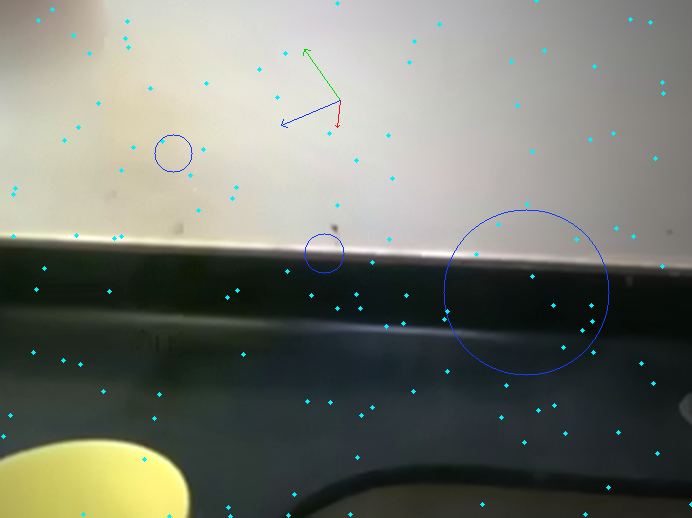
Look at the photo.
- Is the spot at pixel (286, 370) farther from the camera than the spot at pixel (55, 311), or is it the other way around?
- The spot at pixel (55, 311) lies farther out.
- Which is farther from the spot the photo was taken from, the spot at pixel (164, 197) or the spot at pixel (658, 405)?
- The spot at pixel (164, 197), I'd say.
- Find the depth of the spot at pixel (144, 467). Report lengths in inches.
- Depth: 10.1in.
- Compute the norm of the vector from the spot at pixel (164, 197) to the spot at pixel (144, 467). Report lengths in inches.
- ~11.1in
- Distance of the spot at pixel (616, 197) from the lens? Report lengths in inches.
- About 18.4in.
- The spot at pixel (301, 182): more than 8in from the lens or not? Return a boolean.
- true
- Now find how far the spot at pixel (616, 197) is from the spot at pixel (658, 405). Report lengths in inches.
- About 5.1in, straight-line.
